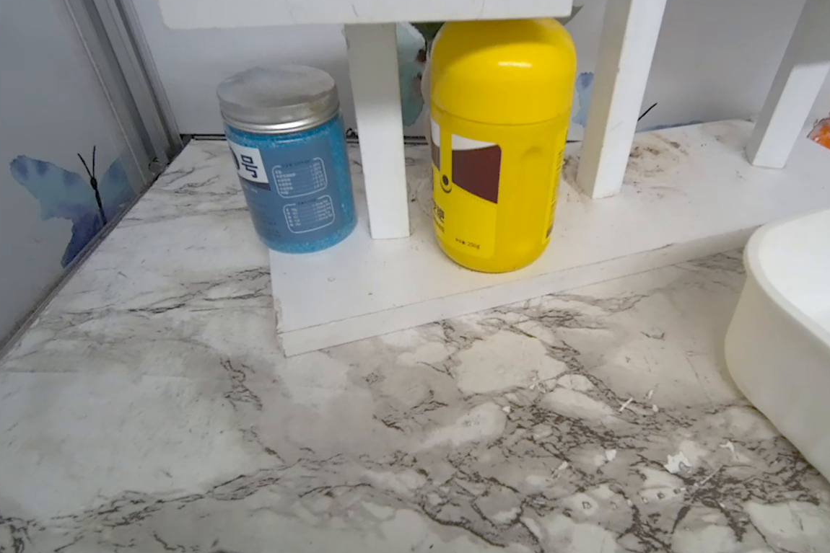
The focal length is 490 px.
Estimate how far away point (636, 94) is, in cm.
30.5
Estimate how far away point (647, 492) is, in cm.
21.2
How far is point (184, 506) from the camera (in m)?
0.20
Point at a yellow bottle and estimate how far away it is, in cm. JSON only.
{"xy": [499, 65], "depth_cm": 21.1}
